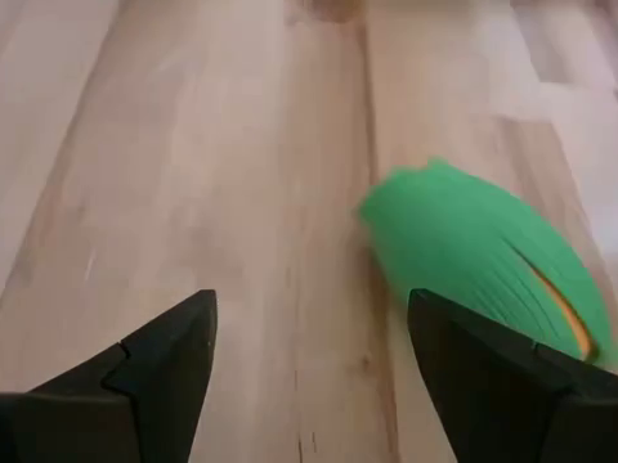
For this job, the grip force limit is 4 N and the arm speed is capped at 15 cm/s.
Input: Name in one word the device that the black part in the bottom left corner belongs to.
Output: Gripper
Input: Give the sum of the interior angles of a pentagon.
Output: 540 degrees
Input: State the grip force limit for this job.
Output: The grip force limit is 4 N.
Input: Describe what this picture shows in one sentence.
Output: A green object with a slit showing orange-tan lies on a light wooden surface, with two black gripper fingers in the foreground.
Input: Along the approach direction, how far must the gripper still advance to reach the point at (x=477, y=263)? Measure in centimetres. Don't use digits.
Output: Two centimetres.
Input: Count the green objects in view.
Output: One
Input: Must the end effector translate rightward to align with the point at (x=477, y=263)? Write 1 for yes and 0 for no.
Output: 1
